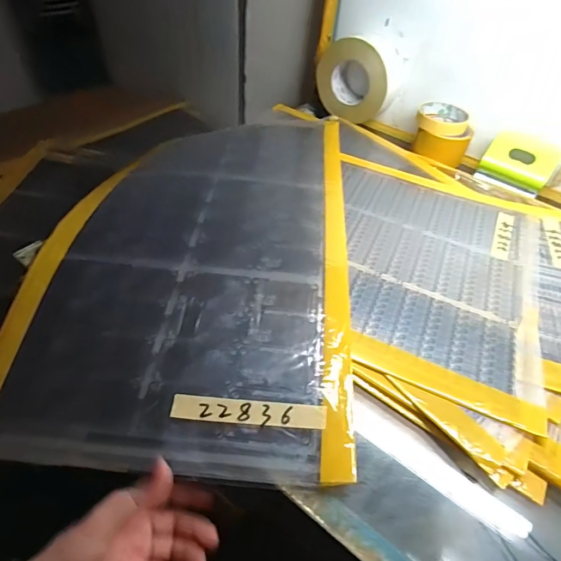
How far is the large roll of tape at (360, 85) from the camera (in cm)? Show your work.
Edges: (315, 79), (403, 79)
Real size ≈ 16.5 cm
Apparent size = 403 - 315 = 88 px
Focal length ≈ 380 px
Depth = focal length * real size / apparent size = 380 * 16.5 / 88 = 71.2 cm
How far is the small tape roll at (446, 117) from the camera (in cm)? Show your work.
Edges: (416, 115), (469, 125)
Real size ≈ 9.0 cm
Apparent size = sqrt((469 - 416)^2 + (125 - 115)^2) = 54 px
Depth = focal length * real size / apparent size = 380 * 9.0 / 54 = 63.3 cm
